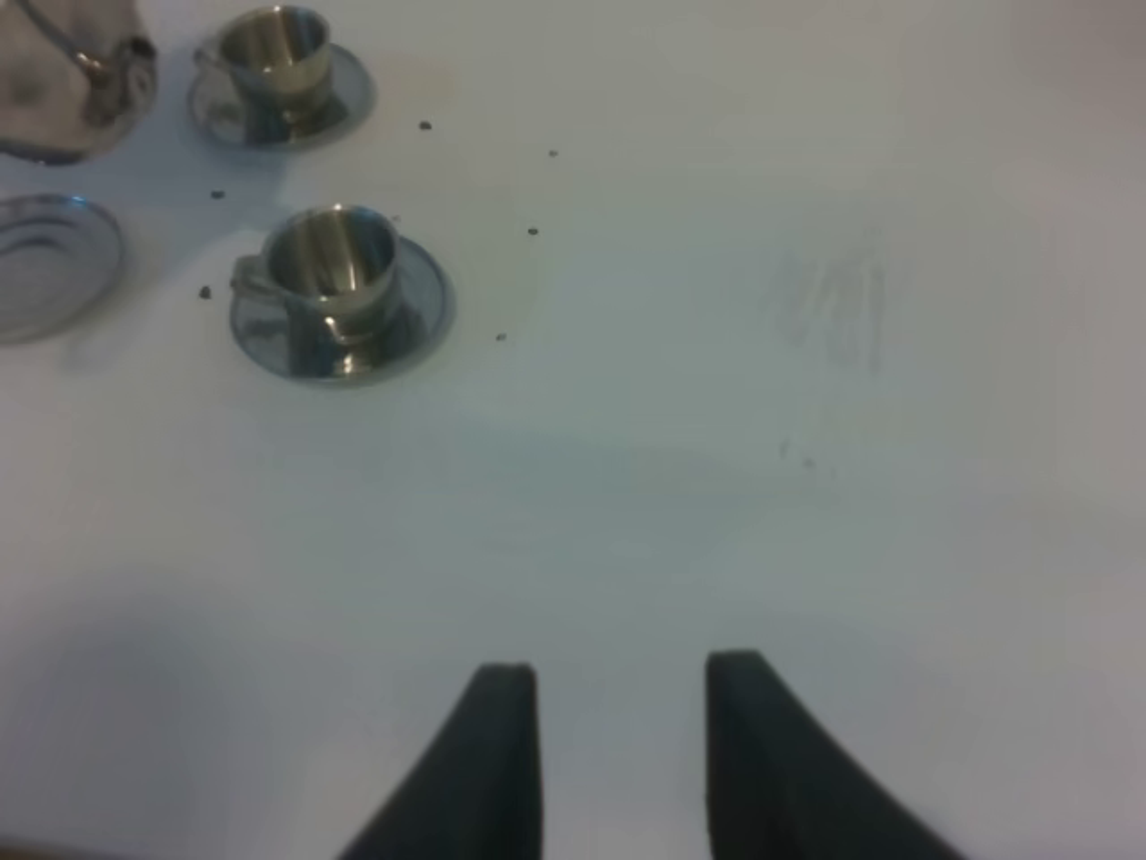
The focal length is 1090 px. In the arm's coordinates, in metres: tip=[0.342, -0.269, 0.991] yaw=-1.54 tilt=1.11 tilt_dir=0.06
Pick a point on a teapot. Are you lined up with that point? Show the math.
Teapot: at (77, 58)
Going straight down, the gripper lands: below the image
Offset right in the image ≈ -0.180 m
Offset up in the image ≈ 0.313 m
Image right, in the arm's axes = (cos(yaw), sin(yaw)) = (cos(-1.54), sin(-1.54)) = (0.031, -1.000)
Image up, in the arm's axes = (-sin(yaw), cos(yaw)) = (1.000, 0.031)
Move = offset right · image right + offset up · image up = -0.180 · (0.031, -1.000) + 0.313 · (1.000, 0.031) = (0.307, 0.190) m
Goal = tip + move = (0.342, -0.269) + (0.307, 0.190) = (0.649, -0.079) m
Distance to move = √(0.307² + 0.190²) = 0.361 m
Lined up (within 0.02 m)? 0.361 ≥ 0.02, so no
